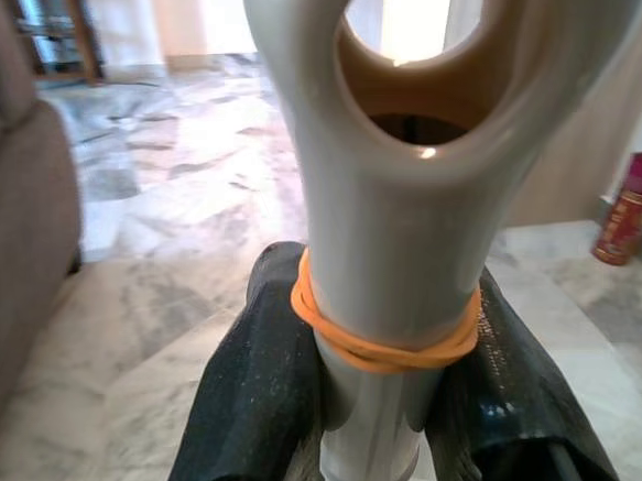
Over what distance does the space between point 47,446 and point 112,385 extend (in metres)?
0.146

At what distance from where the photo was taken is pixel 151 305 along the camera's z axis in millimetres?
1150

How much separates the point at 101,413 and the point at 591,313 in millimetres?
1137

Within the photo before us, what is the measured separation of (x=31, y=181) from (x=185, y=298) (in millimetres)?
435

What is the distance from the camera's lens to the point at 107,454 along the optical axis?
2.823 feet

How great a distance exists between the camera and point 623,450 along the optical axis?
2.729 feet

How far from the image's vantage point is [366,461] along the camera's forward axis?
0.083 metres

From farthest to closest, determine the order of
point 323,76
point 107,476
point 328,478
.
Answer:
point 107,476 → point 328,478 → point 323,76

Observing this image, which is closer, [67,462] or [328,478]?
[328,478]

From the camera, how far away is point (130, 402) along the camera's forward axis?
3.052 ft

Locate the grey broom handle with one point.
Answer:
(374, 246)

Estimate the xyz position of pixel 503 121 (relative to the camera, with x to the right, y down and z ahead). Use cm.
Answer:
(2.6, -1.7, 6.3)

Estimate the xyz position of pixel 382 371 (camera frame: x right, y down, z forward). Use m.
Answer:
(0.008, 0.018, 0.061)

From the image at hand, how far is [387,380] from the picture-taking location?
6.3cm

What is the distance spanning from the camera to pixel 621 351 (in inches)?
39.39

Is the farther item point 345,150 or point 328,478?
point 328,478

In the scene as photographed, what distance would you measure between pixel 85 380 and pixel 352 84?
108.8 centimetres

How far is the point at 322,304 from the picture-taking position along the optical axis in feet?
0.200
